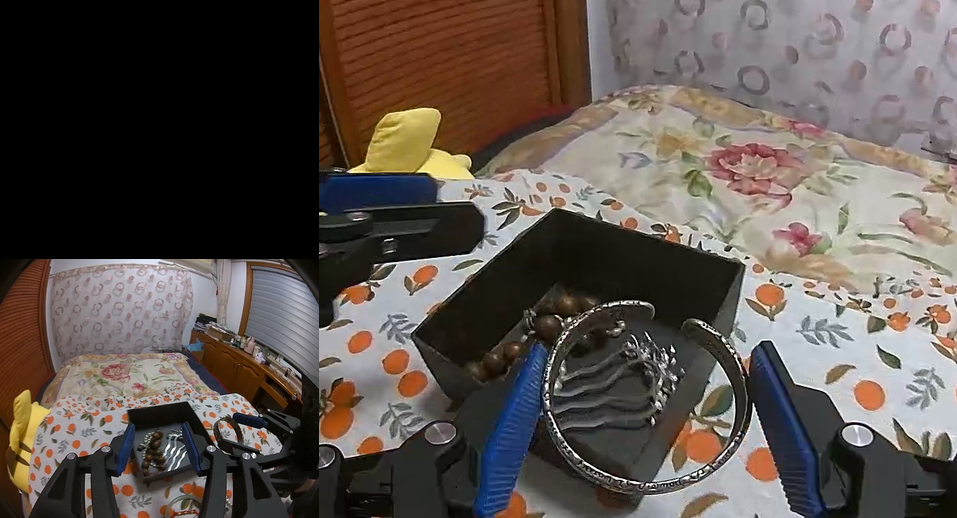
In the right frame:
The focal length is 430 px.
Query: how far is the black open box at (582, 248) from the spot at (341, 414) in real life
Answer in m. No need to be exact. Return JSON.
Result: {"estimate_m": 0.19}
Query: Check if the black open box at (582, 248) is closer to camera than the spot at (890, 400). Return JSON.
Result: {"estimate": false}
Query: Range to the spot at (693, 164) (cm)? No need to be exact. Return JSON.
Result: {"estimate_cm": 102}
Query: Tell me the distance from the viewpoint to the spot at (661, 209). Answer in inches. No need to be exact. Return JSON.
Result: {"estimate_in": 34}
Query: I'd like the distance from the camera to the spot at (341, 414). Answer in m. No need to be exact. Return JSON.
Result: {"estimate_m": 0.21}
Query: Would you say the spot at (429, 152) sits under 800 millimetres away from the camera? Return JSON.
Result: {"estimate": true}
